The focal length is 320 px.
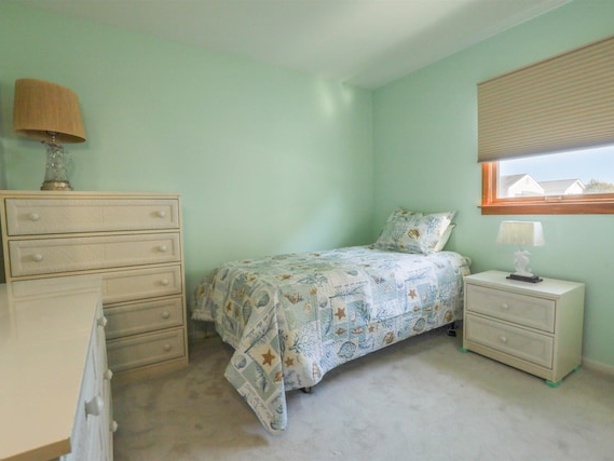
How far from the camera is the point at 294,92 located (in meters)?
3.13

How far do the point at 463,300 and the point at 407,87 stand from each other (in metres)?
2.16

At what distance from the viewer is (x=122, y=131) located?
239cm

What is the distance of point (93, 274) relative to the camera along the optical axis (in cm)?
195

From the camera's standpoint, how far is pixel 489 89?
100 inches

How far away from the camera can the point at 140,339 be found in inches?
84.3

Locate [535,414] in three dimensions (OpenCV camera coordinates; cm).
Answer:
(120, 96, 164)

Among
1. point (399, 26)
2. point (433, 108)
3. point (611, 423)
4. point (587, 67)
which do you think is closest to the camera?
point (611, 423)

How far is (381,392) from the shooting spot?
1.89 metres

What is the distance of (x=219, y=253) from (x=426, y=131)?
227 cm

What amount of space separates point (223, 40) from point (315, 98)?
41.3 inches

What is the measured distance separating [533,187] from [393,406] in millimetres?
1931

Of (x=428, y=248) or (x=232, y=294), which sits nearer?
(x=232, y=294)

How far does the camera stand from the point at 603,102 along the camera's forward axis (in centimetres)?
195

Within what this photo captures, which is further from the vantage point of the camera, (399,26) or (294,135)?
(294,135)

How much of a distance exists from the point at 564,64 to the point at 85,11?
3.22m

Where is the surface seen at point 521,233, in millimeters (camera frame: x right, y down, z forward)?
(1424, 22, 2078)

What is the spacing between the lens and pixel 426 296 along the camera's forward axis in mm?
2342

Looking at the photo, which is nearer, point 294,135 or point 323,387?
point 323,387

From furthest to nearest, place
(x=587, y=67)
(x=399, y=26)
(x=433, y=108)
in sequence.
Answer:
(x=433, y=108) → (x=399, y=26) → (x=587, y=67)

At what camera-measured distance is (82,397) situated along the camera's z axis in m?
0.59

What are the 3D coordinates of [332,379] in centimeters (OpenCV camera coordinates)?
(17, 96, 206)

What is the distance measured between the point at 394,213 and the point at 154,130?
7.49ft
